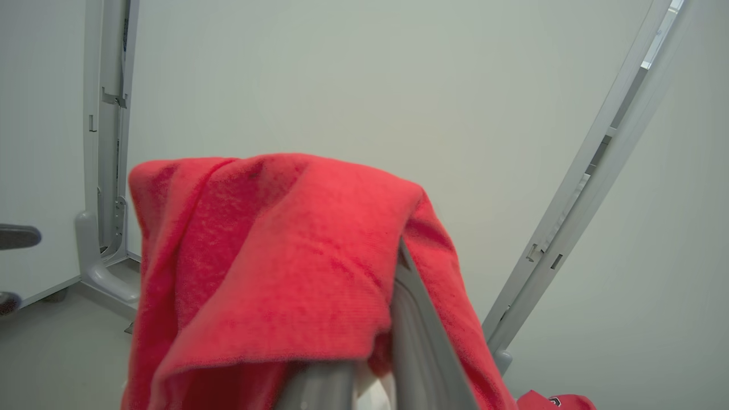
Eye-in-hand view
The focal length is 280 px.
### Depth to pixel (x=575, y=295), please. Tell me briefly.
From where the picture was taken, pixel (x=575, y=295) is about 58.2 cm away.

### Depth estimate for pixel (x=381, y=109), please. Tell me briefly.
The estimated depth of pixel (x=381, y=109) from the camera is 55.4 cm.

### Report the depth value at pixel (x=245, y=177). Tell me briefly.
Pixel (x=245, y=177) is at a depth of 11.1 cm.

